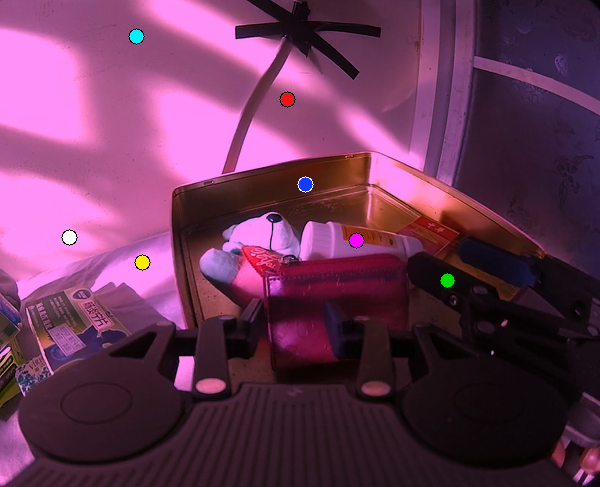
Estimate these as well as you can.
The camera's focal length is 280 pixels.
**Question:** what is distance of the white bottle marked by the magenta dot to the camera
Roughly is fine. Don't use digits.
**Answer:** twenty-two centimetres

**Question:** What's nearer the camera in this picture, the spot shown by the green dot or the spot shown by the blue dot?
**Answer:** the spot shown by the green dot

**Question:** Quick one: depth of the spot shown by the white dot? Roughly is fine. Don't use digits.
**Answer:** thirty centimetres

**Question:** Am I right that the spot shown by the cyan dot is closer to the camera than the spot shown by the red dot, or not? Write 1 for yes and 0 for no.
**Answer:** 1

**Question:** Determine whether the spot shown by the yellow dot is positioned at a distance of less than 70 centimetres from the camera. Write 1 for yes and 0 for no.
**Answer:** 1

